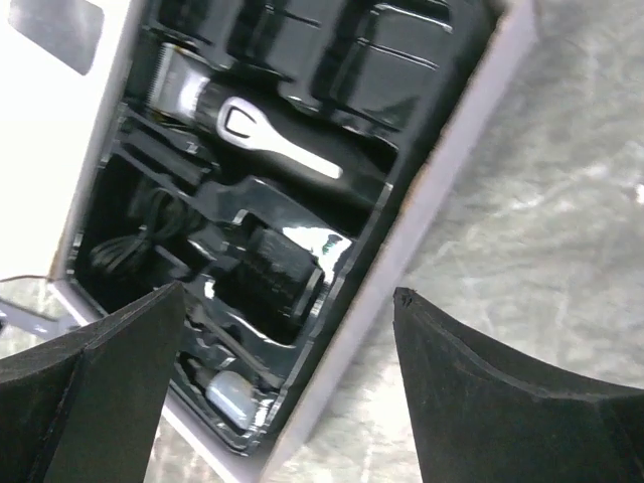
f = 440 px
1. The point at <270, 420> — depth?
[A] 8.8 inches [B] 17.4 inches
A
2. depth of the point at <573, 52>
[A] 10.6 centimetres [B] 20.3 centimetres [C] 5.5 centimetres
B
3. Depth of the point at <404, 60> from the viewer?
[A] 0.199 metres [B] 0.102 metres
A
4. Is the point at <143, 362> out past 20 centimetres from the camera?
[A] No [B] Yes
A
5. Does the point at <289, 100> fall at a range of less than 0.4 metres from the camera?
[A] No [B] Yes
B
